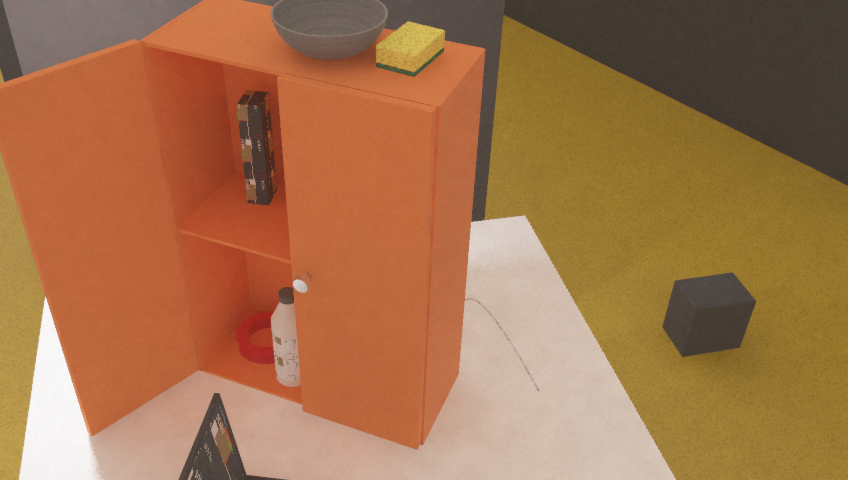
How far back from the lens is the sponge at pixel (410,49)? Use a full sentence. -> The camera is separated from the sponge at pixel (410,49) by 1.1 m.
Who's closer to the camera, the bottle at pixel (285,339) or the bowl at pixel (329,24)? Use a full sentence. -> In this photo, of the bottle at pixel (285,339) and the bowl at pixel (329,24), the one closer to the camera is the bowl.
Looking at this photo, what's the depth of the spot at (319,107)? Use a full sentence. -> The distance from the camera to the spot at (319,107) is 1.1 m.
